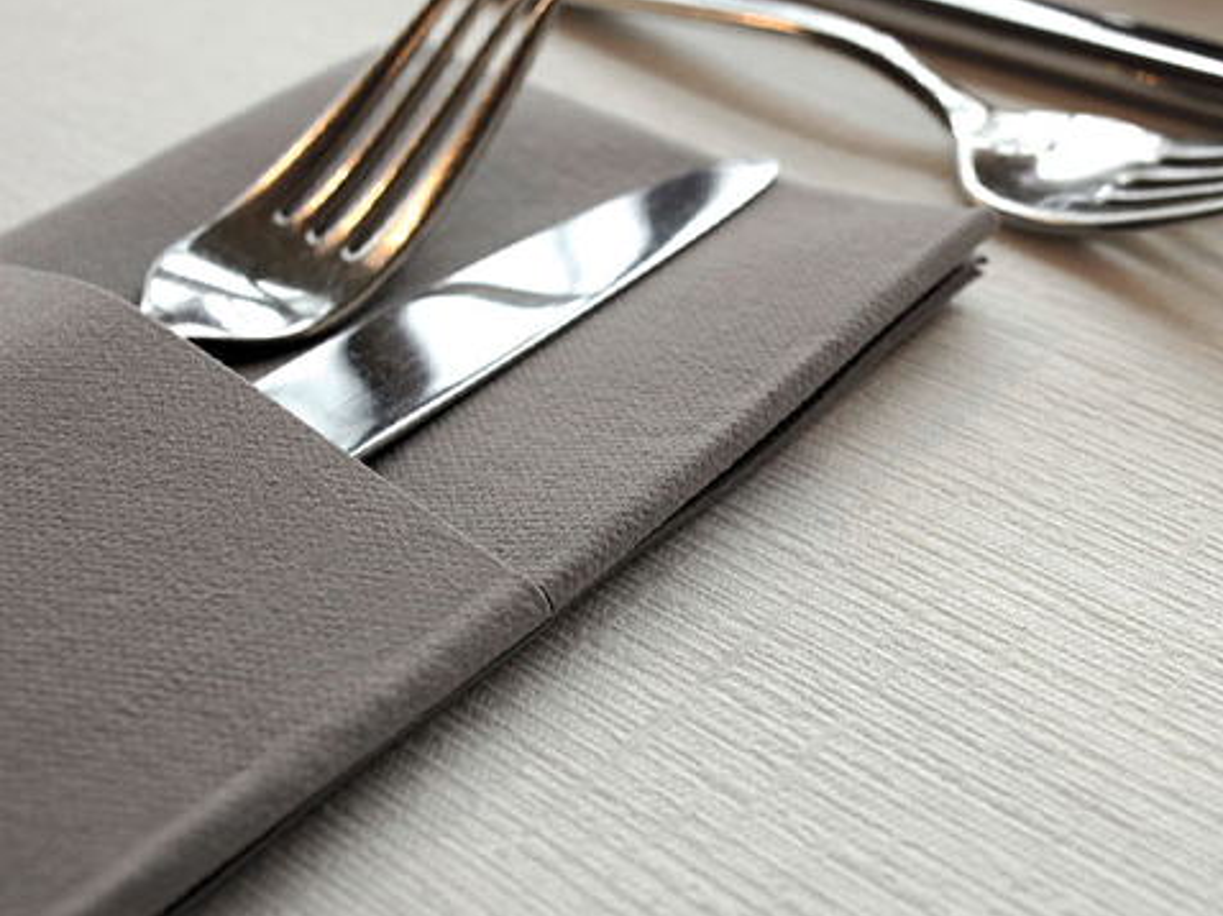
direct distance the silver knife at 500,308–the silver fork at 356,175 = 39 mm
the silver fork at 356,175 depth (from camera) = 333 mm
